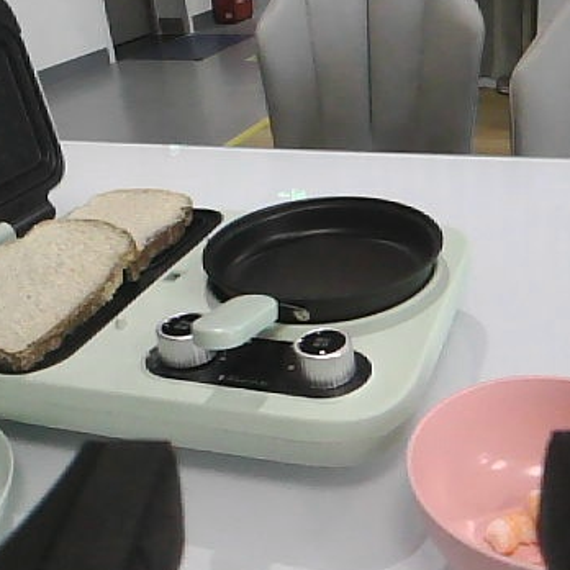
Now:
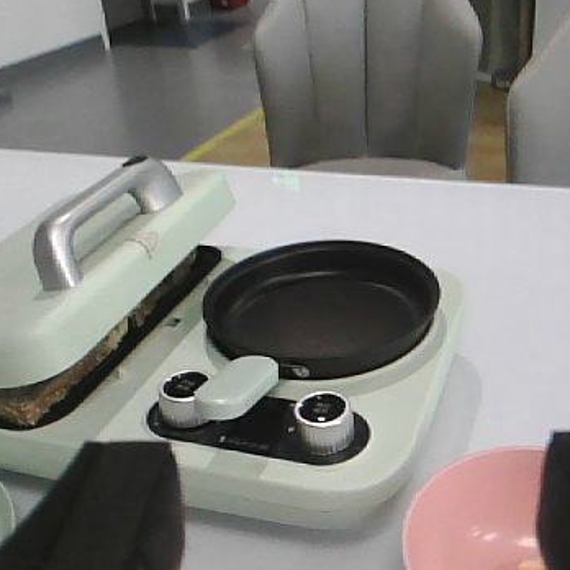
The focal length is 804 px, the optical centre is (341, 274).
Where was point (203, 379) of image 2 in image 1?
[201, 316]
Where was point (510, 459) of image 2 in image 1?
[518, 388]
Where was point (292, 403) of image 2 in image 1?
[292, 343]
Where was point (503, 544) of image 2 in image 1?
[513, 474]
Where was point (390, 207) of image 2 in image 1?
[393, 179]
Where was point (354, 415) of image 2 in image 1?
[355, 352]
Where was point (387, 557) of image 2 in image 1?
[393, 495]
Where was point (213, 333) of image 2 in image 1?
[214, 283]
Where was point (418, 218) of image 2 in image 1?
[421, 188]
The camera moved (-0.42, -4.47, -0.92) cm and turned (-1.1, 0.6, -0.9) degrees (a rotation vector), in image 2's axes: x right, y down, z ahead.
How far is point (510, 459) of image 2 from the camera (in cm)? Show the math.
Same point in image 1: (518, 388)
Lens distortion: small
With the camera's turn undone = (518, 388) rotated by (1.1, -0.6, 0.9) degrees = (507, 375)
Parallax in y = 375 - 459 = -84 px
Pixels from centre = 375 - 274 = 101 px
Depth = (focal length * move down - pixels from centre * move ahead) / parallax = (804 * (-4.47) - 101 * (-0.92)) / (-84) = (-3593.88 - (-92.92)) / (-84) = -3500.96 / (-84) = 41.7 cm
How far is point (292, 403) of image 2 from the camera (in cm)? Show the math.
Same point in image 1: (292, 343)
Lens distortion: small
With the camera's turn undone = (292, 343) rotated by (1.1, -0.6, 0.9) degrees = (283, 327)
Parallax in y = 327 - 403 = -76 px
Pixels from centre = 327 - 274 = 53 px
Depth = (focal length * move down - pixels from centre * move ahead) / parallax = (804 * (-4.47) - 53 * (-0.92)) / (-76) = (-3593.88 - (-48.76)) / (-76) = -3545.12 / (-76) = 46.6 cm
